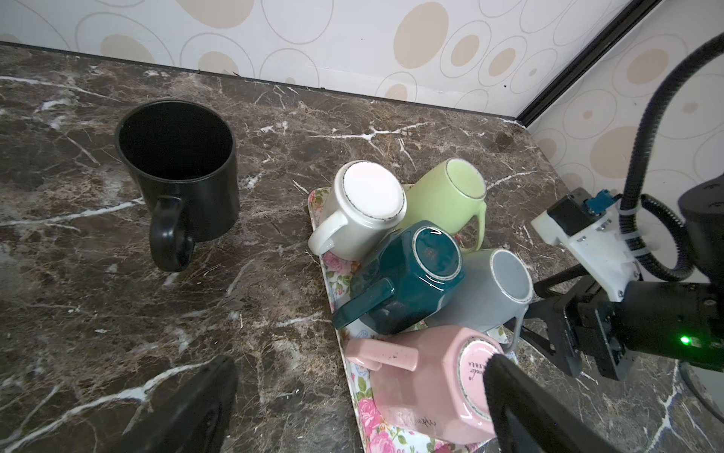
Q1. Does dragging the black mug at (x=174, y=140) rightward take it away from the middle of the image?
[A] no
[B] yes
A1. A

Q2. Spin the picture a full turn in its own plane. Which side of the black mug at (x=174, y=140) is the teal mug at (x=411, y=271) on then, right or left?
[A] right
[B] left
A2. A

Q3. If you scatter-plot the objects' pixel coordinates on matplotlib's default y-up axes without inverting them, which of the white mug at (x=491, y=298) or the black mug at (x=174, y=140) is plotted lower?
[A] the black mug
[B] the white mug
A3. A

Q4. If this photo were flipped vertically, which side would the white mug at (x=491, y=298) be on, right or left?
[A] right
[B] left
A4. A

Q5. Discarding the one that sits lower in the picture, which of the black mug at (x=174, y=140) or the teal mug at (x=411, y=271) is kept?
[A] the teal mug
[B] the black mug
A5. B

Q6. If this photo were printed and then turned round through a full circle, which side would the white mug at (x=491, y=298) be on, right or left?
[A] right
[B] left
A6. A

